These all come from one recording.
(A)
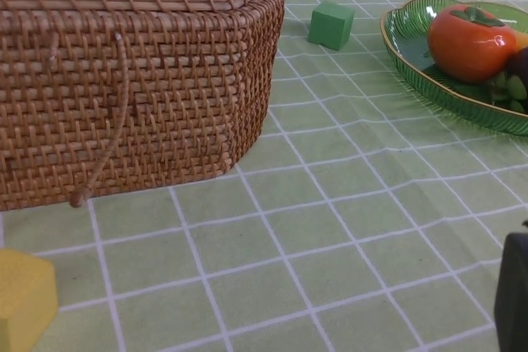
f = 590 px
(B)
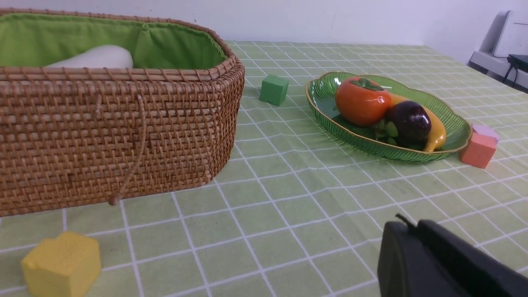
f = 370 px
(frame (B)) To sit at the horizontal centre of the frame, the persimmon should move left.
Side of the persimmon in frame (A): right.
